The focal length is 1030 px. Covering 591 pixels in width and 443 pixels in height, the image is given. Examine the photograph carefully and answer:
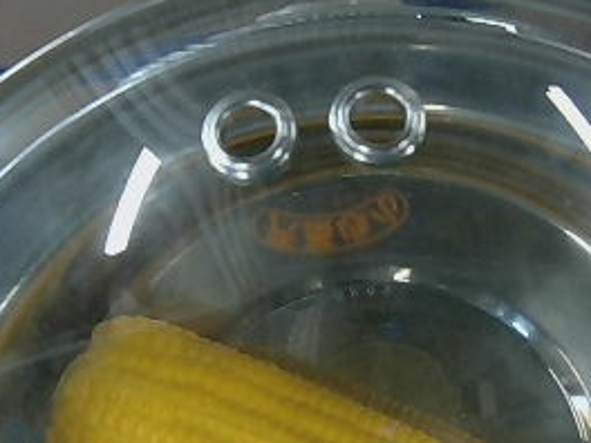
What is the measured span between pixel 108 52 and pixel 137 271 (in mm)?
65

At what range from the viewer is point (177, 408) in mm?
262

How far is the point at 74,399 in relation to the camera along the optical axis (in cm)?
26.4

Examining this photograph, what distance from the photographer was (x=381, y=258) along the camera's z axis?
0.28 metres

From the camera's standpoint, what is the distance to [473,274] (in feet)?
0.91

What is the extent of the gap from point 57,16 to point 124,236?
143 millimetres

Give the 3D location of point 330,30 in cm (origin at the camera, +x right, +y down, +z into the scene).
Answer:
(0.7, -4.0, 21.8)

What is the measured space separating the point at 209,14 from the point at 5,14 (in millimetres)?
175

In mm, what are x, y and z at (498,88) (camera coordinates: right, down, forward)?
(44, -29, 225)

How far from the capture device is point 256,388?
0.875 feet

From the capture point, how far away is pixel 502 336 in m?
0.29

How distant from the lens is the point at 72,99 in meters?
0.22

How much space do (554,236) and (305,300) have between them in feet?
0.23

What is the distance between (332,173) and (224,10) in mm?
54

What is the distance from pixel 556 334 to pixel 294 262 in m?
0.07

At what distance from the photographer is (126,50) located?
0.700ft

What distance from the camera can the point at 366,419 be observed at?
10.49 inches

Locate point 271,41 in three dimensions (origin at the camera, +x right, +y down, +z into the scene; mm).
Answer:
(-5, -38, 219)
